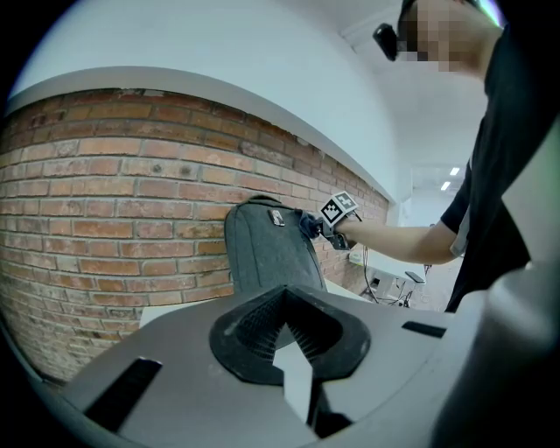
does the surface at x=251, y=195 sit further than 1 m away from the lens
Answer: no
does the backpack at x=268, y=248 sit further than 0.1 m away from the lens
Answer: yes
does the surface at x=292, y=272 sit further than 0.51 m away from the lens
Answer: no
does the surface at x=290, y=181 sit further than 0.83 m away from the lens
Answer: no
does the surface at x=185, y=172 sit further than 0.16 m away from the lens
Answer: yes
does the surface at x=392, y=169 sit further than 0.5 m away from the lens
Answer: yes
